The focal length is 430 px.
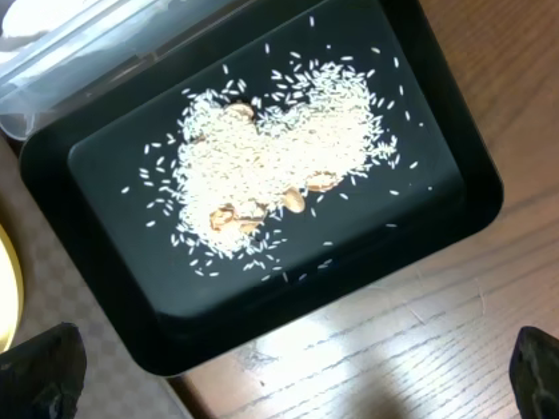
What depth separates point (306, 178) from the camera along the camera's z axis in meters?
0.306

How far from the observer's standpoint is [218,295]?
33.0 cm

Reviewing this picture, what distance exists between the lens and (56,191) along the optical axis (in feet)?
1.013

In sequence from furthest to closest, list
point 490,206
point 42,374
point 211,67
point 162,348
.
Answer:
point 162,348
point 211,67
point 490,206
point 42,374

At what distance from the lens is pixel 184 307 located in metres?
0.335

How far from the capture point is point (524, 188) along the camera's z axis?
299 millimetres

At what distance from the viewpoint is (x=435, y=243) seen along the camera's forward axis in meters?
0.292

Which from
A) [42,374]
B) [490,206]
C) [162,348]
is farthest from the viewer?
[162,348]

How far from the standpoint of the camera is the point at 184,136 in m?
0.308

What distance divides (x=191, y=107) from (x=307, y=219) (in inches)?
4.48

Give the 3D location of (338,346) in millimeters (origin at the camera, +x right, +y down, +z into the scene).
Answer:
(45, 105, 333)

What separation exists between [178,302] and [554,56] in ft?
1.044

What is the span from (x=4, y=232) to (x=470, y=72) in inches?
14.02

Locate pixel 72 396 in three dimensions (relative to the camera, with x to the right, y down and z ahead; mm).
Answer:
(-44, 40, 94)

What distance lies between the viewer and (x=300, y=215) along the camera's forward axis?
312 millimetres

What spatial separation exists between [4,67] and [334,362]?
0.288m

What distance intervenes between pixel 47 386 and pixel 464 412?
339mm

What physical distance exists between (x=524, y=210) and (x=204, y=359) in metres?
0.250

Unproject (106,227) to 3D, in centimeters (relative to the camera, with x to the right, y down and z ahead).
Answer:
(-12.9, 1.3, 32.6)

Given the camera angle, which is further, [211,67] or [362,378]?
[362,378]

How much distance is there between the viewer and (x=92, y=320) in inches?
13.45

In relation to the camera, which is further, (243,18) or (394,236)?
(394,236)

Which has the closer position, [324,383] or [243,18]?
[243,18]
